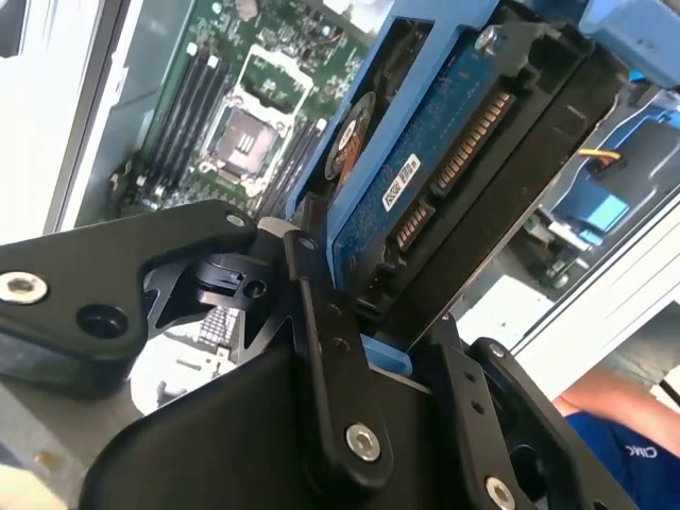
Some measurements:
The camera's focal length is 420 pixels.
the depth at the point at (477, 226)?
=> Close to 9.2 cm.
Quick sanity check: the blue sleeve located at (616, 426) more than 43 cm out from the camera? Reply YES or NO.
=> YES.
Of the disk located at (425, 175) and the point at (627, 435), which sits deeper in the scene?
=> The more distant is the point at (627, 435).
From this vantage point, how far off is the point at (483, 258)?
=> It's about 9.5 cm away.
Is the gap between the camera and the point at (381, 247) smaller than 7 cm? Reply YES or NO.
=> NO.
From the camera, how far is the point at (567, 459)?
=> I'd say 8.7 cm.
